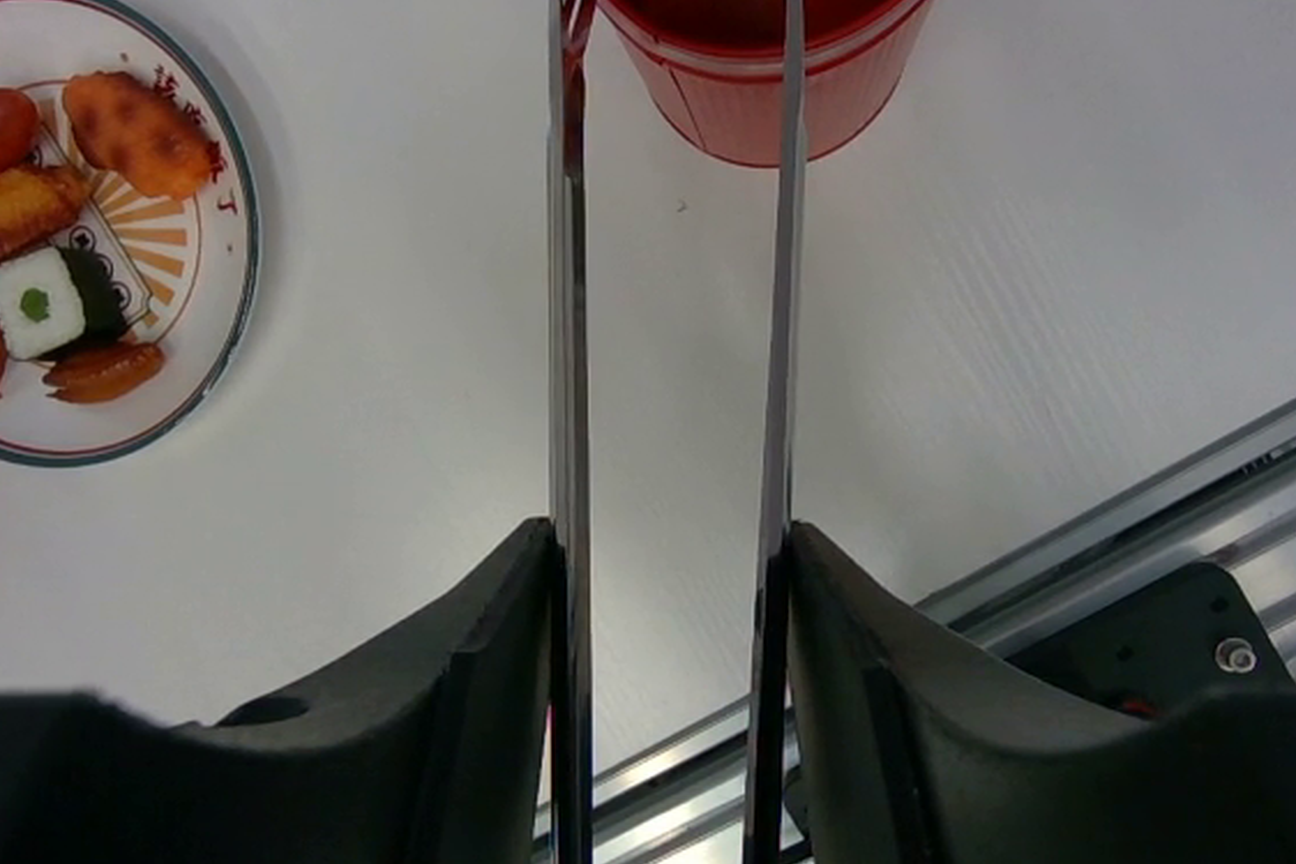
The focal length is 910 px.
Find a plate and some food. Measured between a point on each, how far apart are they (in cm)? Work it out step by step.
Plate: at (181, 256), depth ≈ 38.3 cm
Food: at (130, 130), depth ≈ 35.7 cm
Gap in the image plane ≈ 4.6 cm
Depth gap = 38.3 - 35.7 = 2.6 cm
Total distance = √(gap in the image plane² + depth gap²) = √(4.6² + 2.6²) = 5.3 cm
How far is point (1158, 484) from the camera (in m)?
0.352
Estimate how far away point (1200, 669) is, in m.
0.349
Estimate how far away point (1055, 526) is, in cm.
35.9
